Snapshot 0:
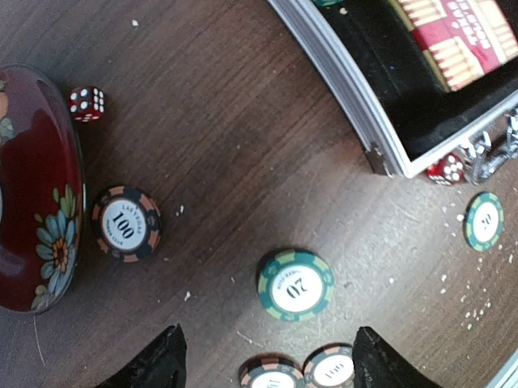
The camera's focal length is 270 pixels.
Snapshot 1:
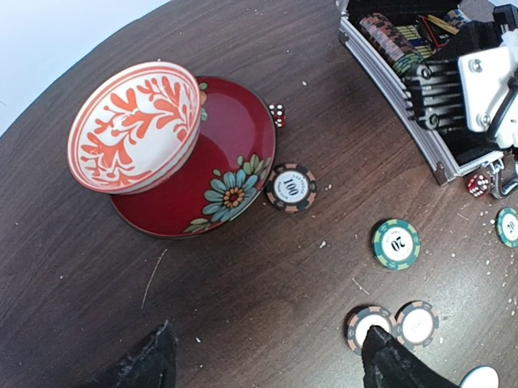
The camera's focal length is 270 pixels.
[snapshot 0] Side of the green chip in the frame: right.
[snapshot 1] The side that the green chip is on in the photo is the right.
